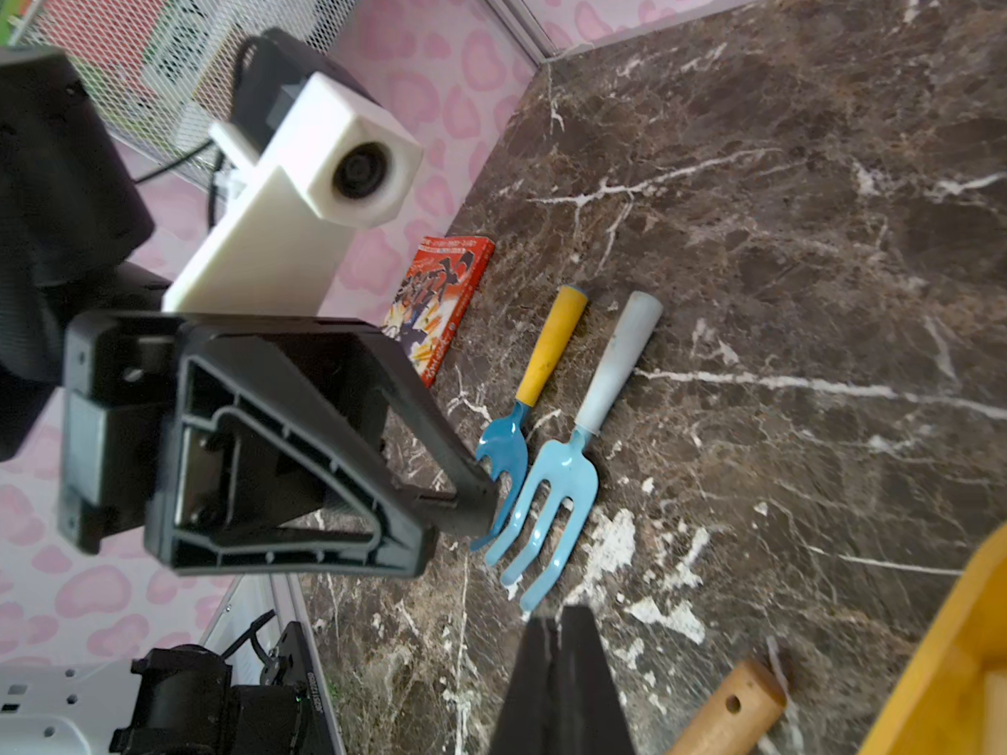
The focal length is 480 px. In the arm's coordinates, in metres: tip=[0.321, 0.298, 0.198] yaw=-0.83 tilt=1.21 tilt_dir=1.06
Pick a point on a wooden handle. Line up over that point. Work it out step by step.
Wooden handle: at (747, 704)
Going straight down, the gripper lands at: (830, 706)
Offset right in the image ≈ -0.027 m
Offset up in the image ≈ 0.000 m
Image right, in the arm's axes = (cos(yaw), sin(yaw)) = (cos(-0.83), sin(-0.83)) = (0.675, -0.738)
Image up, in the arm's axes = (-sin(yaw), cos(yaw)) = (0.738, 0.675)
Move = offset right * image right + offset up * image up = -0.027 * (0.675, -0.738) + 0.000 * (0.738, 0.675) = (-0.018, 0.020) m
Goal = tip + move = (0.321, 0.298) + (-0.018, 0.020) = (0.303, 0.318) m
Distance to move = sqrt((-0.018)^2 + 0.020^2) = 0.027 m
Lined up to begin with (within 0.02 m)? 0.027 >= 0.02, so no
